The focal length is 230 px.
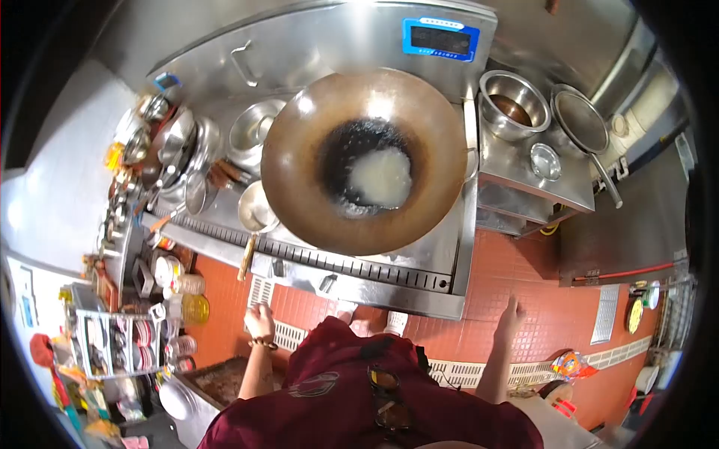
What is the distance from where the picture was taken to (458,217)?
2.259ft

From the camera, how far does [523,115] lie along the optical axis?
25.69 inches

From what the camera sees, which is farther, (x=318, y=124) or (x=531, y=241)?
(x=531, y=241)

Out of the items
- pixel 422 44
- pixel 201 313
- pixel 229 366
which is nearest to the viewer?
pixel 422 44

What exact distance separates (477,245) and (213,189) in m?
1.56

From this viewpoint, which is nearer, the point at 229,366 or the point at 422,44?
the point at 422,44

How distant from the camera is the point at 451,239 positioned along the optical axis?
69.5cm

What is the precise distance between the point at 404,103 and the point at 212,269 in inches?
81.41

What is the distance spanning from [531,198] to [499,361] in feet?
2.92

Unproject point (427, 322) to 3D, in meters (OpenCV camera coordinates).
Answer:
(0.469, 0.624, 1.276)

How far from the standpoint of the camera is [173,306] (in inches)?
56.94

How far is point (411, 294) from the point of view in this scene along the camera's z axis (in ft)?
4.12

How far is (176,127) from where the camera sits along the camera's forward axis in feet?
2.91

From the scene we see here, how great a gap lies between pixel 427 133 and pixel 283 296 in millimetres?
1409

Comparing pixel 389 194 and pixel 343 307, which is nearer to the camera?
pixel 389 194

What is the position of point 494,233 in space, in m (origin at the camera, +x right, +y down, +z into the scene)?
(0.949, 0.081, 1.329)

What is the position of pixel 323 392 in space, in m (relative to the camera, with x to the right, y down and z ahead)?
(-0.038, 0.219, 0.234)

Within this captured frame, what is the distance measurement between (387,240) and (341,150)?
0.38m

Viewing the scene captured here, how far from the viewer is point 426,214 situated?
57.7cm

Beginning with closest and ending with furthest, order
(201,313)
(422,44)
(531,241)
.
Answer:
(422,44) → (531,241) → (201,313)

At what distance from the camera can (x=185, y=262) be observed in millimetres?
1616

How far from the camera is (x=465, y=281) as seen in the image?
62.7 centimetres

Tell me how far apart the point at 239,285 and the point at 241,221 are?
44.51 inches
